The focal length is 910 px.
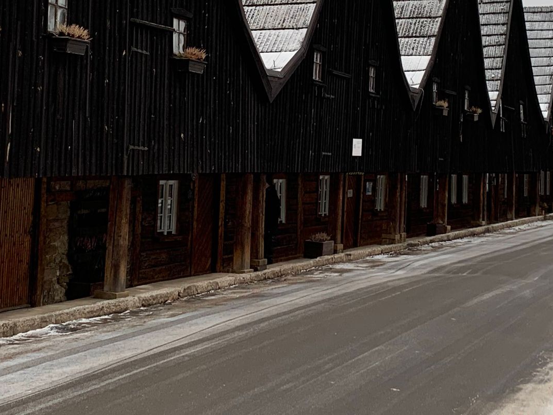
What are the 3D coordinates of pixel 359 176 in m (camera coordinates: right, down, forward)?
(2.27, -0.84, 24.90)

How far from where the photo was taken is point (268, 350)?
33.0 feet

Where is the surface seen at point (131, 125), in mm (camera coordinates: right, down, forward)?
(-2109, -1190, 13267)

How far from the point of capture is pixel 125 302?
13.2m

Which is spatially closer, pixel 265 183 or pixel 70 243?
pixel 70 243

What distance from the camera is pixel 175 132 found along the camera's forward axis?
47.6 ft

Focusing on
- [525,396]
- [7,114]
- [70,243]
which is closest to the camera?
[525,396]

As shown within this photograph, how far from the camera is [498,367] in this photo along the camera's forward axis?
9654mm

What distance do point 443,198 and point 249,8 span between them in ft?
36.3

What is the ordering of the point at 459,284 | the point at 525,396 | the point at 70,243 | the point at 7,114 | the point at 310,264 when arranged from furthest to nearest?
1. the point at 310,264
2. the point at 459,284
3. the point at 70,243
4. the point at 7,114
5. the point at 525,396

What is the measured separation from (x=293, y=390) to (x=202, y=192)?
9.82 m

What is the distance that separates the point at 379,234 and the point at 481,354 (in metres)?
16.6

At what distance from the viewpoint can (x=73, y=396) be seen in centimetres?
785

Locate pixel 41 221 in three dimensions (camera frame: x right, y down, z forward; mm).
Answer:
(-3364, 197, 12998)

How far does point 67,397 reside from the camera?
7.80 m

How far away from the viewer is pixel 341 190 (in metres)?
22.5

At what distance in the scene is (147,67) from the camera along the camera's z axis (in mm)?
13725

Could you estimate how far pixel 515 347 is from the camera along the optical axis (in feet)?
35.3

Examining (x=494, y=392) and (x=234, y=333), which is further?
(x=234, y=333)

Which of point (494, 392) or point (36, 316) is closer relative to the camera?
point (494, 392)

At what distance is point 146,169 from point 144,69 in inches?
58.7

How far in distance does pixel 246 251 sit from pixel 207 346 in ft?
24.7

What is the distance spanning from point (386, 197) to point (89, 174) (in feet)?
54.2
